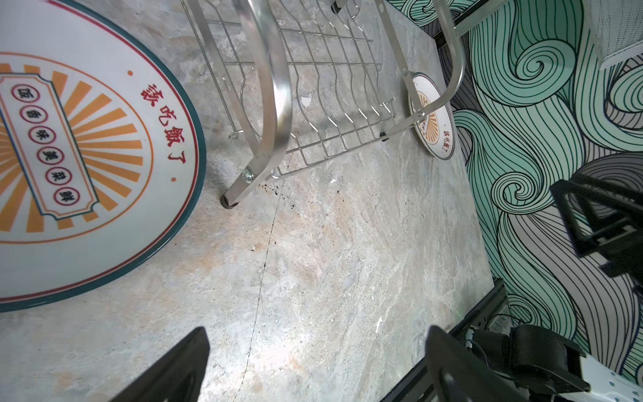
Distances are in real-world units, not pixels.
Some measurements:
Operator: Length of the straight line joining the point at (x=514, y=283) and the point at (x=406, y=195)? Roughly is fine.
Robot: 505 mm
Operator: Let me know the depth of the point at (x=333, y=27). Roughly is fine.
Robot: 393 mm
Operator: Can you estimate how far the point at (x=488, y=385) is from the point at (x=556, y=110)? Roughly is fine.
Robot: 792 mm
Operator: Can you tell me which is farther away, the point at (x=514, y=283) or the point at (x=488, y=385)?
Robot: the point at (x=514, y=283)
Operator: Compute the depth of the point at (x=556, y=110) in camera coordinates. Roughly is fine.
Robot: 565 mm
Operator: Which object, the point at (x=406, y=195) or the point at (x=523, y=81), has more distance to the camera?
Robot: the point at (x=523, y=81)
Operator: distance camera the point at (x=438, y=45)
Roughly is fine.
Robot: 751 mm
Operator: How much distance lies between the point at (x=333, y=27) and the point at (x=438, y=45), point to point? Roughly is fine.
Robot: 560 mm
